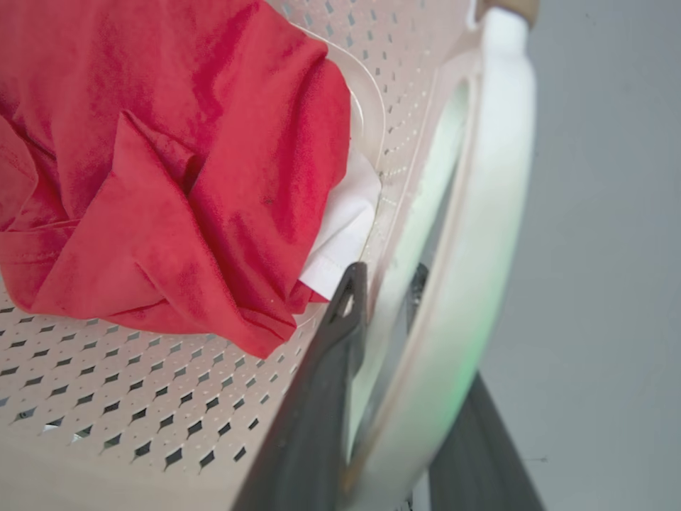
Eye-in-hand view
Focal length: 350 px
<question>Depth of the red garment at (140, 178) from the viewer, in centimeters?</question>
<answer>18.0 cm</answer>
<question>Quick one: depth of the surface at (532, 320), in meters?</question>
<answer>0.359 m</answer>
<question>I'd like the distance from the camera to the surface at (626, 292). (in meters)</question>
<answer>0.389 m</answer>
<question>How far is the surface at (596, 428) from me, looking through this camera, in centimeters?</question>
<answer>36.3 cm</answer>
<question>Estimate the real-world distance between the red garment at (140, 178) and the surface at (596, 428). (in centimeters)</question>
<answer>48.3 cm</answer>
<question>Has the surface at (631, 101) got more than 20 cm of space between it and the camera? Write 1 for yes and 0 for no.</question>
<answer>1</answer>
